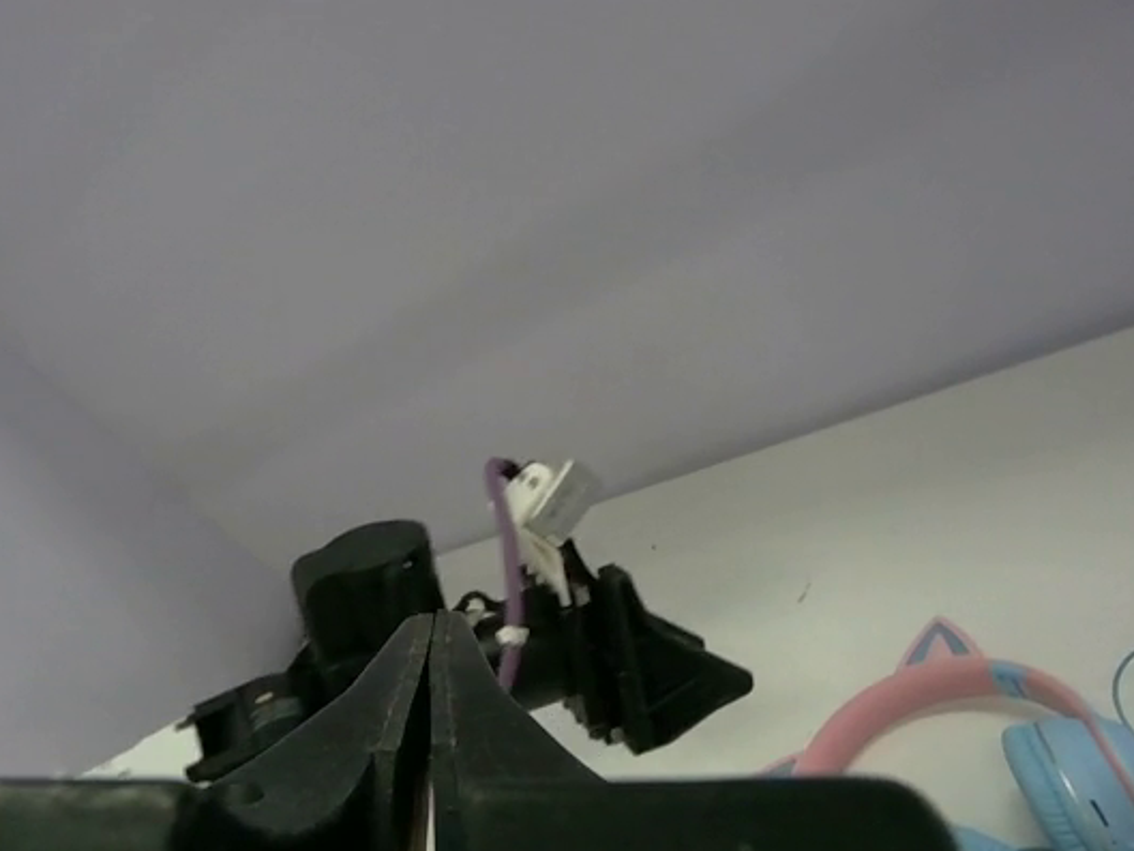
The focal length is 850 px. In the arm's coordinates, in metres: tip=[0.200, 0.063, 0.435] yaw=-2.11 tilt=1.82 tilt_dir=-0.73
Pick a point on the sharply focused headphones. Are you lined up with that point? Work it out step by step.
Sharply focused headphones: pixel (1077, 762)
Where the gripper would land if lowered straight down: below the image
Gap right in the image: about 0.107 m
Gap up in the image: about 0.149 m
Image right, in the arm's axes = (cos(yaw), sin(yaw)) = (cos(-2.11), sin(-2.11)) = (-0.513, -0.858)
Image up, in the arm's axes = (-sin(yaw), cos(yaw)) = (0.858, -0.513)
Move = gap right * image right + gap up * image up = 0.107 * (-0.513, -0.858) + 0.149 * (0.858, -0.513) = (0.073, -0.168) m
Goal = tip + move = (0.200, 0.063) + (0.073, -0.168) = (0.273, -0.105) m
Length of the move = sqrt(0.073^2 + (-0.168)^2) = 0.183 m
Lined up (within 0.02 m)? 0.183 >= 0.02, so no
